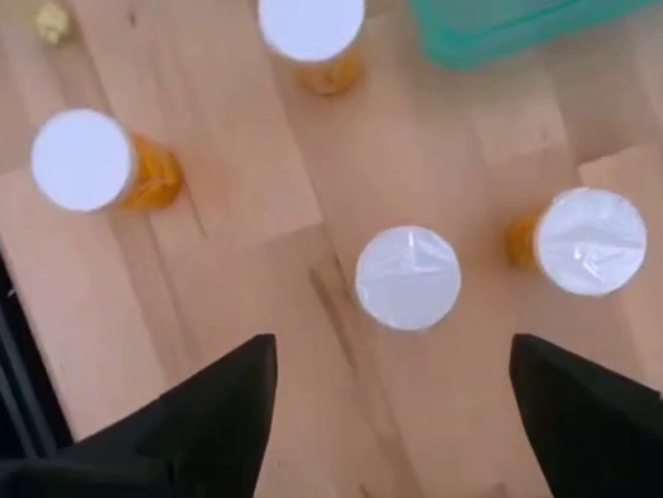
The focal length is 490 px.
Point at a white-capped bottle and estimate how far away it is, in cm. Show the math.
Position in the image: (407, 278)
Edges: (356, 278), (460, 278)
Apparent size = 460 - 356 = 104 px
Physical size ≈ 4.3 cm
Depth = focal length * physical size / apparent size = 490 * 4.3 / 104 = 20.3 cm
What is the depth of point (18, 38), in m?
0.273
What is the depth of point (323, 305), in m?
0.273
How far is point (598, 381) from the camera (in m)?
0.081
